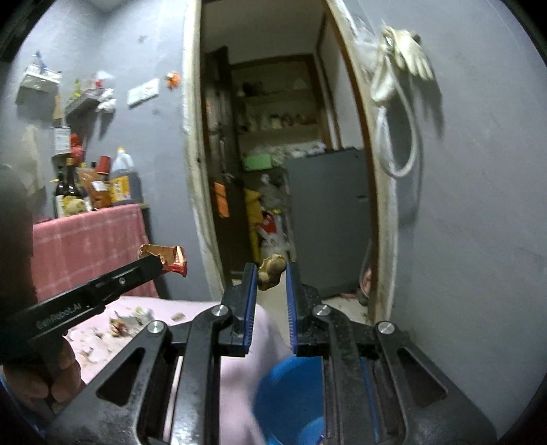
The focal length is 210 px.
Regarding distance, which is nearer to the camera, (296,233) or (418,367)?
(418,367)

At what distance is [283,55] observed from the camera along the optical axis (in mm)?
1714

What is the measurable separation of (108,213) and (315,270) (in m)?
1.04

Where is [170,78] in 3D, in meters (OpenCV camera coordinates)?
(-0.409, -0.570, 0.655)

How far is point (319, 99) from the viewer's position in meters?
1.76

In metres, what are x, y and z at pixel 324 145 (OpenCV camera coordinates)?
(0.508, -0.665, 1.837)

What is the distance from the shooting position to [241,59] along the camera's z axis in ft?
5.71

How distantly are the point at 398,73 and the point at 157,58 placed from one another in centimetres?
100.5

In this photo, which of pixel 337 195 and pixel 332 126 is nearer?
pixel 337 195

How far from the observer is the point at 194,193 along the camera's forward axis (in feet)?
2.47

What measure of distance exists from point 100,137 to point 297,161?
3.404 feet

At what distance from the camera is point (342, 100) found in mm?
1395

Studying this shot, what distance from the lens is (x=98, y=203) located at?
24.35 inches

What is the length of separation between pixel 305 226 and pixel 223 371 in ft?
3.06

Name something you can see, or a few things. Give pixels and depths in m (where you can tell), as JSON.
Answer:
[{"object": "wrapper", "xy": [168, 258], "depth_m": 0.171}, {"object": "blue bin", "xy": [291, 400]}, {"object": "pink cloth", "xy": [88, 239]}]

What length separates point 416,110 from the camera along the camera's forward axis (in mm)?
534

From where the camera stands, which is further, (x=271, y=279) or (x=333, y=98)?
(x=333, y=98)

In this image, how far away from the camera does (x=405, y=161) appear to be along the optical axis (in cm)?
65.0
